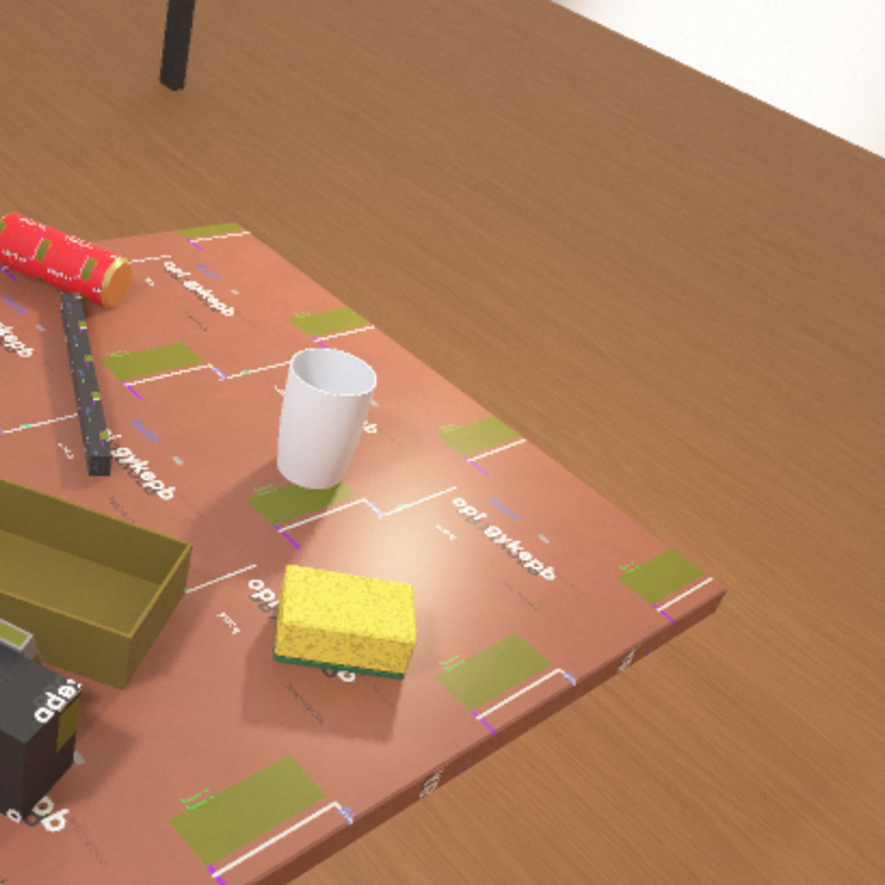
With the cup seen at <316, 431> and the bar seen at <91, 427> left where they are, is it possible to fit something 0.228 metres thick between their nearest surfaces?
Nope.

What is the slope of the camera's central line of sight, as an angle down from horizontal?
32°.

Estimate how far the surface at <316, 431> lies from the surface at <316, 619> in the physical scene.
0.201 metres.

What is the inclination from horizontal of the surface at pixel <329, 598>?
0°.

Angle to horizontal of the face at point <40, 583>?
0°.

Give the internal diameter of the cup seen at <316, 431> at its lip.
0.070 metres.

